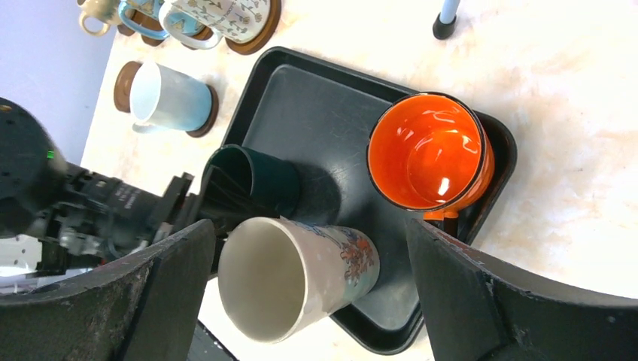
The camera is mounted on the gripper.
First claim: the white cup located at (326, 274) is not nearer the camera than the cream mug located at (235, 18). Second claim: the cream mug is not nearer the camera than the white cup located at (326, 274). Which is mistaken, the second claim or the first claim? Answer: The first claim.
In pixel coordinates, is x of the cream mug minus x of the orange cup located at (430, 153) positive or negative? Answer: Negative.
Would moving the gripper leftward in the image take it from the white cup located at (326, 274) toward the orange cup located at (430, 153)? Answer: No.
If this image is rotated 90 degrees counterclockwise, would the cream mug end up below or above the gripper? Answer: Below.
